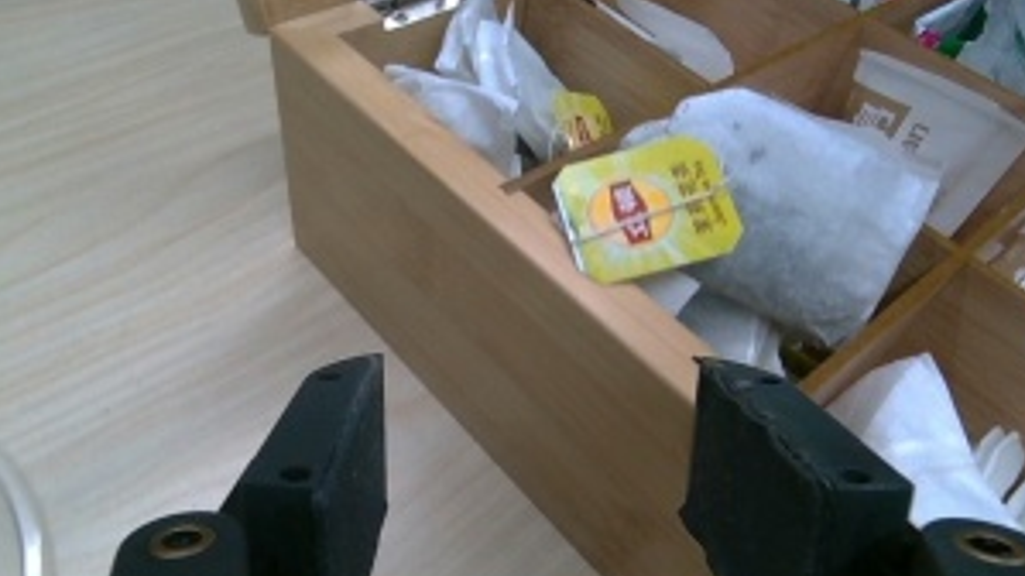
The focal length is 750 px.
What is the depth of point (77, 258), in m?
0.233
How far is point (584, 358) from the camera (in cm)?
14.8
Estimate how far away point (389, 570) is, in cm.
18.3
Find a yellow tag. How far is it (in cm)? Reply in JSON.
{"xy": [642, 200], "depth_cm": 14.7}
